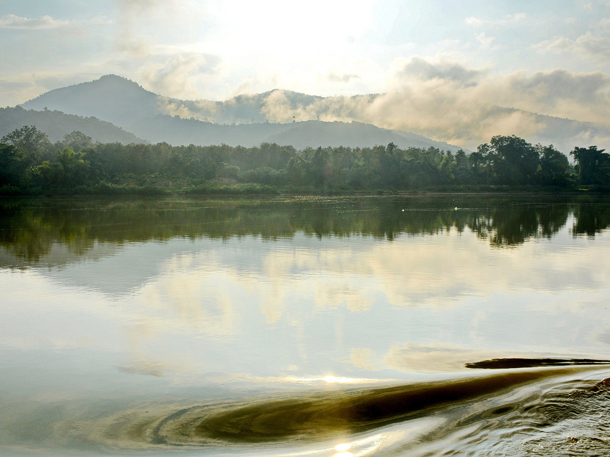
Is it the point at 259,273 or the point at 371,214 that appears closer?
the point at 259,273

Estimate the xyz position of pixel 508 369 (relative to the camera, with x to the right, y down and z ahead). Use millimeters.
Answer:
(2496, 1733, 5761)

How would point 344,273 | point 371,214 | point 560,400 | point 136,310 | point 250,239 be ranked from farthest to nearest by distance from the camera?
1. point 371,214
2. point 250,239
3. point 344,273
4. point 136,310
5. point 560,400

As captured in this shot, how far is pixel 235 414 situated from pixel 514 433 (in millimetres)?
2645

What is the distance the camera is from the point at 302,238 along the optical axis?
1808cm

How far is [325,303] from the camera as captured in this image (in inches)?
339

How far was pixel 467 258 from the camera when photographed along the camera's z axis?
13.7m

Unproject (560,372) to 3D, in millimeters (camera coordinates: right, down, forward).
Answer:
(3037, 1714, 5580)

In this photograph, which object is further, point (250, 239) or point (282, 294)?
point (250, 239)

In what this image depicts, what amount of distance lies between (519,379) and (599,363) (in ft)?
4.33

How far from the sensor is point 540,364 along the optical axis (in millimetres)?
5905

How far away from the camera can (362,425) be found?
453 cm

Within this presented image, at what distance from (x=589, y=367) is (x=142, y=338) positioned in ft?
19.5

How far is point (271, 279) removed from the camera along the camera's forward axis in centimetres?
1067

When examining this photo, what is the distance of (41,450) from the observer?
418 centimetres

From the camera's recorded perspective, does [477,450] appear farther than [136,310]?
No

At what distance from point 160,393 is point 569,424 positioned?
162 inches

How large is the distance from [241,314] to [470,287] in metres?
5.00

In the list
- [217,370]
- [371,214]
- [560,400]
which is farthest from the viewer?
[371,214]

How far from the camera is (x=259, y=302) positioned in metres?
8.71

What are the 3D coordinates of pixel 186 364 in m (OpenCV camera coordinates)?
(-1.50, 1.72, 5.94)

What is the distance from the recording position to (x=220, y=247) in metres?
15.6

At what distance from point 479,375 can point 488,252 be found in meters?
9.98
